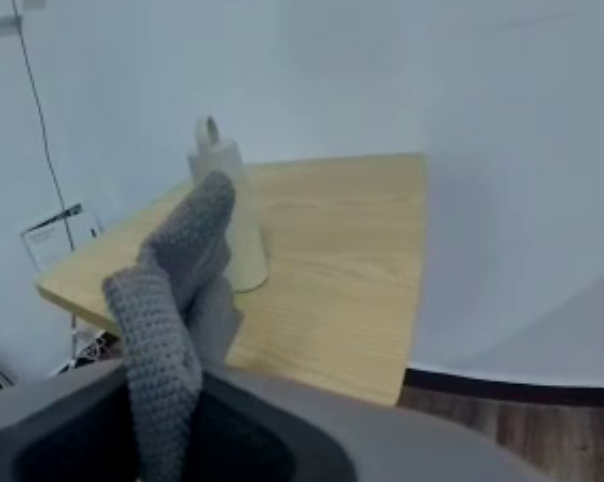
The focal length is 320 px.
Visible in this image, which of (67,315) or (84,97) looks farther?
(67,315)

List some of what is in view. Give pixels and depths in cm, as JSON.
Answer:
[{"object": "container", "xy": [243, 245], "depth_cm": 37.0}, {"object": "grey knitted cloth", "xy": [172, 326], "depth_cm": 8.2}]

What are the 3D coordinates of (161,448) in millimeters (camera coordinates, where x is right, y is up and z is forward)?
(-37, -66, 86)

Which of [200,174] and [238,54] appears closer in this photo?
[200,174]

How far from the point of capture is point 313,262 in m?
0.438

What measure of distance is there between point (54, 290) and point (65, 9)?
3.401 ft

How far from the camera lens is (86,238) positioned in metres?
1.027

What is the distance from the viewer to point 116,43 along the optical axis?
77.7 centimetres

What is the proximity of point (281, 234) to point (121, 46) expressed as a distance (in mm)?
817

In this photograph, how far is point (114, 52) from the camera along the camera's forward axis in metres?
0.796

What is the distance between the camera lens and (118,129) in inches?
37.66

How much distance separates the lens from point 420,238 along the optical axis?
453mm

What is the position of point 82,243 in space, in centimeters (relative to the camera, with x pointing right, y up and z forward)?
(-80.7, -2.6, 102.1)

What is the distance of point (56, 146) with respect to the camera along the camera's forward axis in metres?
0.963

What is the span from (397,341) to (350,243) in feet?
0.591

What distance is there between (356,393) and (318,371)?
0.125ft

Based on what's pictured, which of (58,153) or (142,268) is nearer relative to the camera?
(142,268)

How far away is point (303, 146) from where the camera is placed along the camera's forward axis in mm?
811
